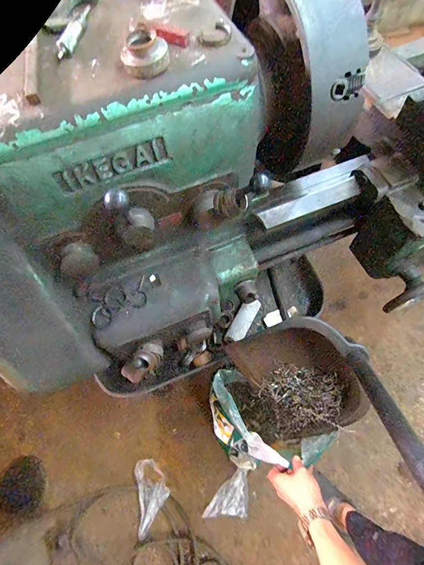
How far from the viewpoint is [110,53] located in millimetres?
405

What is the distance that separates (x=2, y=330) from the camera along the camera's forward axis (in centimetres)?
51.9

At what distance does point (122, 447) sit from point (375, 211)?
3.569 ft

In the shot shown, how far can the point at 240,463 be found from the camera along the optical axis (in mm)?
1071

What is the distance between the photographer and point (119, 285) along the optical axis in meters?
0.615

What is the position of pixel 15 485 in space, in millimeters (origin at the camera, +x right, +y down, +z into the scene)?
(-675, 699, 1071)

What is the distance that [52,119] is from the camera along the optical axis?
371mm

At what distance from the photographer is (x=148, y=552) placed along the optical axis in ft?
3.187

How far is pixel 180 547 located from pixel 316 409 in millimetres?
718

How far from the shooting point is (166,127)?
417 mm

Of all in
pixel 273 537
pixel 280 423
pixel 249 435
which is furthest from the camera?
pixel 273 537

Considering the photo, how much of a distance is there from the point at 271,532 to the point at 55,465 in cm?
78.5

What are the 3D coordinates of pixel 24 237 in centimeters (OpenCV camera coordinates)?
(-27.5, -6.5, 46.6)

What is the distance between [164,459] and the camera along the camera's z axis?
3.547 ft

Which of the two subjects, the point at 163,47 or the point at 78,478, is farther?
the point at 78,478

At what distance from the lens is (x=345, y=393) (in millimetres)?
665

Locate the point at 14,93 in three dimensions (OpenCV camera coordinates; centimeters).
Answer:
(-23.5, -22.6, 38.4)

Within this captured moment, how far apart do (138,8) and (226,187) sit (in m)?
0.269

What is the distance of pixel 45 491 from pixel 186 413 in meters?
0.542

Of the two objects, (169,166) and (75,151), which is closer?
(75,151)

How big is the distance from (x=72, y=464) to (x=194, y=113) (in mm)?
1216

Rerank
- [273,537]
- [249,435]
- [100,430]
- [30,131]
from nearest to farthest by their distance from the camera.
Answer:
1. [30,131]
2. [249,435]
3. [273,537]
4. [100,430]

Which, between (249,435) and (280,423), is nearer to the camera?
(249,435)
